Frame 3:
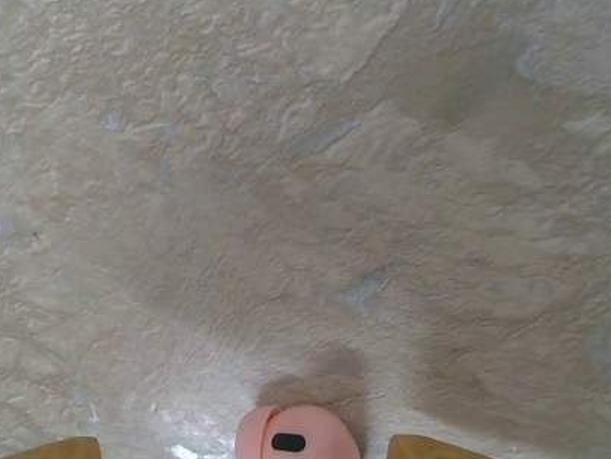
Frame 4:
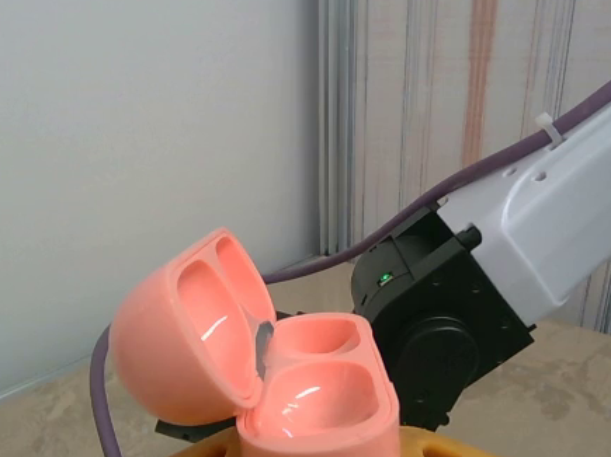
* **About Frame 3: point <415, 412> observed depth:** 11 centimeters.
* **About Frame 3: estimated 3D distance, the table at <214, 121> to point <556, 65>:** 5 centimeters.
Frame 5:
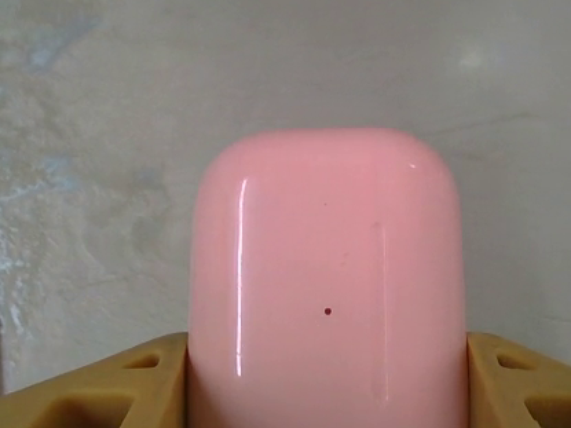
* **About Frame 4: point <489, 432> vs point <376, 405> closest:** Point <376, 405>.
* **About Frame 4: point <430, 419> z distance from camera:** 23 centimeters.
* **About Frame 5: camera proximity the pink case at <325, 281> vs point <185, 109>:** The pink case at <325, 281>.
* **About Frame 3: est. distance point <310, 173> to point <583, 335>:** 5 centimeters.
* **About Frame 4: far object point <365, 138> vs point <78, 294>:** Point <365, 138>.
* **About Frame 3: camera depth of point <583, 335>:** 10 centimeters.
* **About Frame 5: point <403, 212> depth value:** 8 centimeters.
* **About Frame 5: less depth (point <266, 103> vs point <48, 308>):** Point <48, 308>.
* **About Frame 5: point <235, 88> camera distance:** 22 centimeters.
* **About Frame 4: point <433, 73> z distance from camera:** 84 centimeters.
